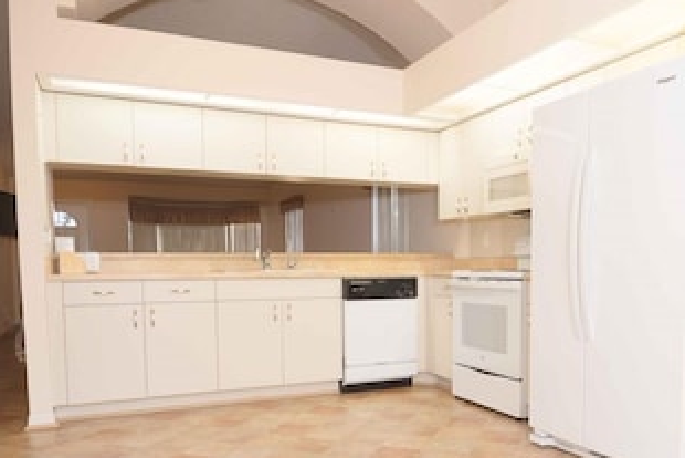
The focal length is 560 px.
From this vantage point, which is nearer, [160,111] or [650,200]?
[650,200]

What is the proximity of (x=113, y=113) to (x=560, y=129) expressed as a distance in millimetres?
2866

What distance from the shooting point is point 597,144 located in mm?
2587

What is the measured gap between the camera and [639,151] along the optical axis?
239 cm

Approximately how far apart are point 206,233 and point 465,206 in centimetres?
212

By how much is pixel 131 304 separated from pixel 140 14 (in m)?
2.79

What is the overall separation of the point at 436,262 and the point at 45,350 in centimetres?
309

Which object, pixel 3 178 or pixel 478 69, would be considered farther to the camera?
pixel 3 178

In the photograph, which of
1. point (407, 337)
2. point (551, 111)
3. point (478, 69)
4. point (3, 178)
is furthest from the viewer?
point (3, 178)

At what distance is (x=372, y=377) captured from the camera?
4.26m

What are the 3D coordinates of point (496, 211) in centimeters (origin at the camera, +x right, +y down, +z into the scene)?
(114, -11, 408)

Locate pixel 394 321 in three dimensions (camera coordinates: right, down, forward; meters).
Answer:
(0.42, 0.75, 4.35)

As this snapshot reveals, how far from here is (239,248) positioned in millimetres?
4759

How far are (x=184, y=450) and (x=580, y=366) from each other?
6.88 feet

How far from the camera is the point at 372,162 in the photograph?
15.5 ft

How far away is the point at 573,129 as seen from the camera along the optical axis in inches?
108

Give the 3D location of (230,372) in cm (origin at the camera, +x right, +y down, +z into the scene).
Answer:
(-77, 102, 389)

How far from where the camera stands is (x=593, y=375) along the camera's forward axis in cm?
254

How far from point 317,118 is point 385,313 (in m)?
1.62

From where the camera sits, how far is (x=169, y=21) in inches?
212

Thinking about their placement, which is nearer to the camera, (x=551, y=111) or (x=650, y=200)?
(x=650, y=200)

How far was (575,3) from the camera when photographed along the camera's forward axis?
288cm

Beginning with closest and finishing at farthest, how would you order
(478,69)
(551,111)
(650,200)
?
(650,200)
(551,111)
(478,69)
